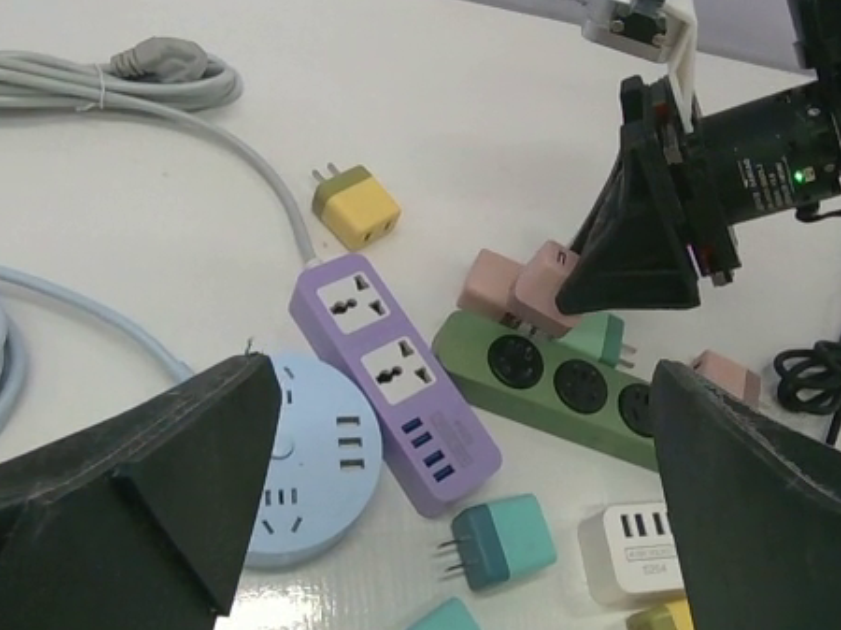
### Relative to the white power strip at (x=628, y=548), is steering to the right a move away from or toward it?
toward

### If y grows downward from the top of the photo, does the green power strip at (x=527, y=380) have a bigger y than the white power strip at (x=628, y=548)?
no

### Is the white power strip at (x=628, y=548) inside a full-height crop that spans from the image's left edge to the gripper?
no

